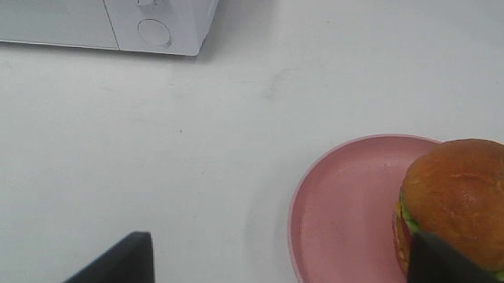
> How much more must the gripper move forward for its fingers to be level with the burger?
16 cm
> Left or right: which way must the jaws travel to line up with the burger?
Right
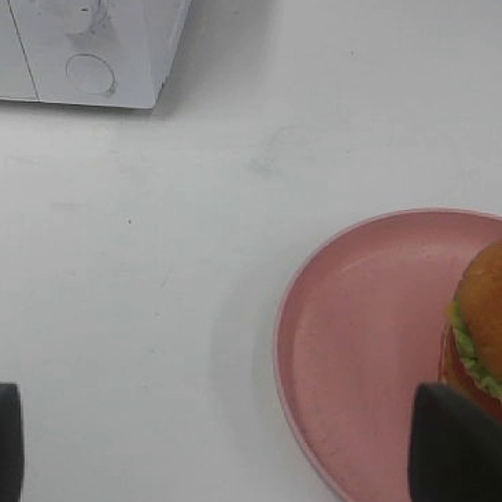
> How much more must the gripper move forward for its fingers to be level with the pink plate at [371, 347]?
24 cm
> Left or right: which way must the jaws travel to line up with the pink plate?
Right
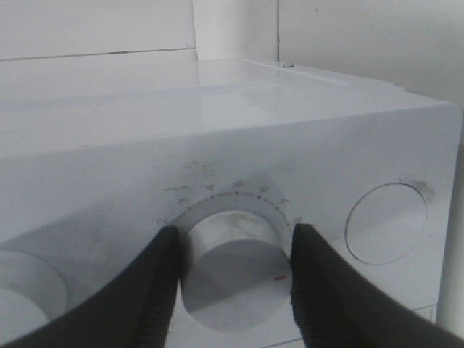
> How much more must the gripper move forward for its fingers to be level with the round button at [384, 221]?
2 cm
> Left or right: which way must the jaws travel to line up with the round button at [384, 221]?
Right
